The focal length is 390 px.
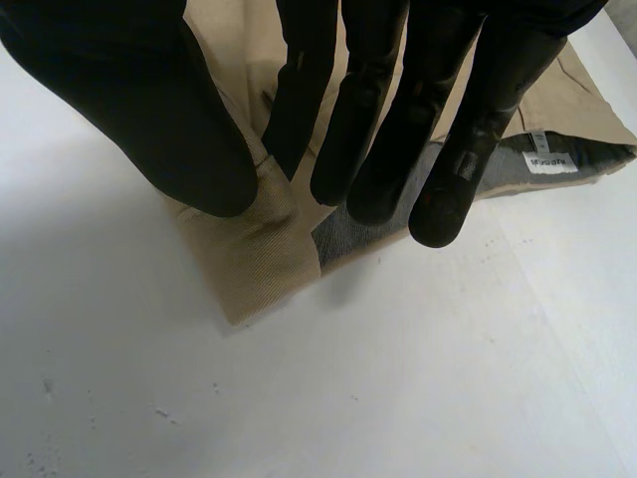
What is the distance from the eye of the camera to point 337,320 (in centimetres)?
15.4

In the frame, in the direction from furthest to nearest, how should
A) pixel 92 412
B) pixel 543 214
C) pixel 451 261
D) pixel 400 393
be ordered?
1. pixel 543 214
2. pixel 451 261
3. pixel 400 393
4. pixel 92 412

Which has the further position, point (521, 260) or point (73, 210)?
point (521, 260)

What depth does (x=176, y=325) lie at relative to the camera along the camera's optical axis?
124mm

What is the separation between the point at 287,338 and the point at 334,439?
0.038 metres

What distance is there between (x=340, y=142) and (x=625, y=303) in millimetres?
267

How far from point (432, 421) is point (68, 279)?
14.2 centimetres

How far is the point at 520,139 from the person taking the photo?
28.2 cm

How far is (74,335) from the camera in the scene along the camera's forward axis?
11.1 centimetres

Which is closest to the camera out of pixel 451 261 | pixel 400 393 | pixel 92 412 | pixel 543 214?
pixel 92 412

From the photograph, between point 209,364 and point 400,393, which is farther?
point 400,393

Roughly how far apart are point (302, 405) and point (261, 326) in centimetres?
3.0

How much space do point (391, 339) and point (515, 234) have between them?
123 millimetres

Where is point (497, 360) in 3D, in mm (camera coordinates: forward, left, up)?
(189, -88, -61)

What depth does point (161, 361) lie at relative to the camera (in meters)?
0.119

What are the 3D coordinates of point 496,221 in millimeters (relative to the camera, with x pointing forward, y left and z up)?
(231, -107, 8)

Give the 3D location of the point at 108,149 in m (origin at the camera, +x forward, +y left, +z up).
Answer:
(0.136, 0.072, 0.030)

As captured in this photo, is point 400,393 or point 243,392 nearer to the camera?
point 243,392

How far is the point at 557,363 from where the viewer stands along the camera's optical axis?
21.2 cm

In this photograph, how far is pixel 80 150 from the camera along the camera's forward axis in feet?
0.426

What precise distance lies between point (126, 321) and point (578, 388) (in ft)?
0.758

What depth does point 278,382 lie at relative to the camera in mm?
133

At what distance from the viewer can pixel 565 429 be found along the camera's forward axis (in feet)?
0.644
